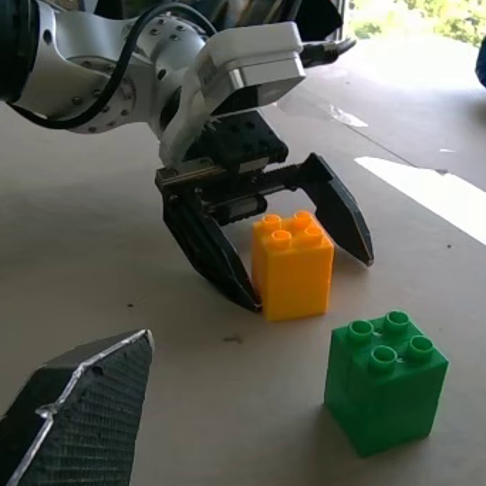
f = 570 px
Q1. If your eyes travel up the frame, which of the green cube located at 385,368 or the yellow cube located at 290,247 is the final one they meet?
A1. The yellow cube

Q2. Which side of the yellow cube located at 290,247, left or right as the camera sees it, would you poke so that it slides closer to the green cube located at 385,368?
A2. Left

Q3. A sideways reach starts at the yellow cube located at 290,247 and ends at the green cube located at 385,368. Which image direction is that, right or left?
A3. Right

